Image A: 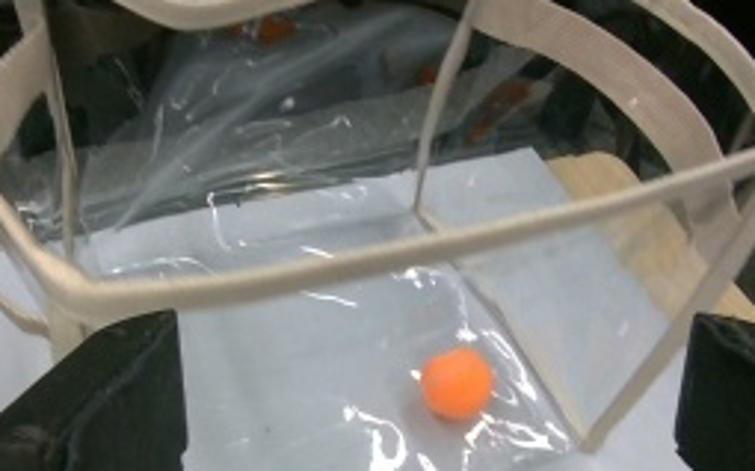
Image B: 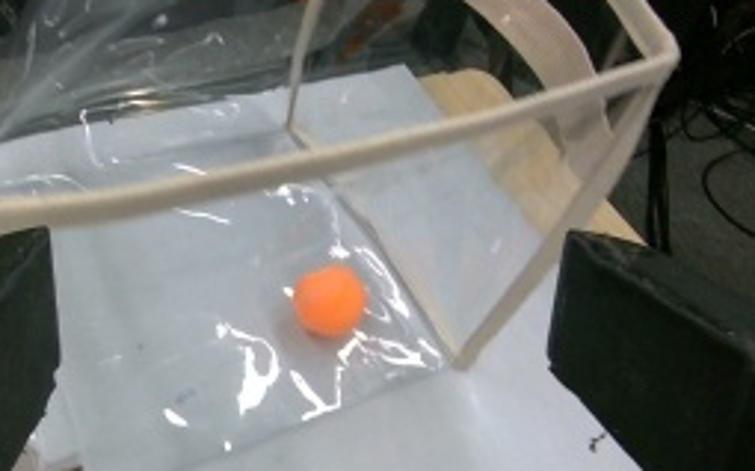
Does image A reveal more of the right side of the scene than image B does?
no
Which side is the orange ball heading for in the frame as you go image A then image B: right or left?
left
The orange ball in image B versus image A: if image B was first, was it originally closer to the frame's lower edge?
no
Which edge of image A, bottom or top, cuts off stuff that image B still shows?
bottom
